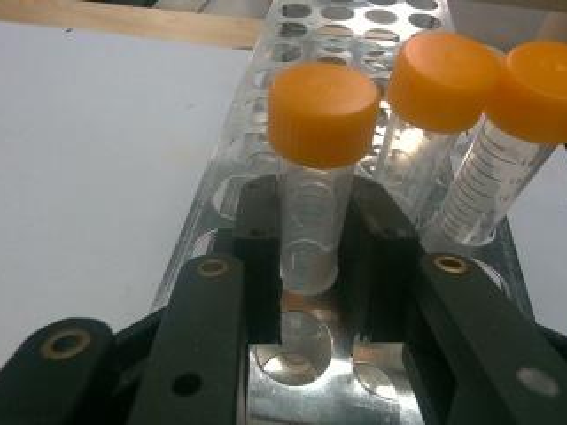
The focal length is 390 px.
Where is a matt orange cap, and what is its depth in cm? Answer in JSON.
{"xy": [447, 68], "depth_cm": 7.4}
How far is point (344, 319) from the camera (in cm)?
9.0
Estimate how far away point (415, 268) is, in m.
0.076
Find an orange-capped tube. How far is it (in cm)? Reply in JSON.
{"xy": [325, 98], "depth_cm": 6.0}
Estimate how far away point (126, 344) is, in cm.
6.9
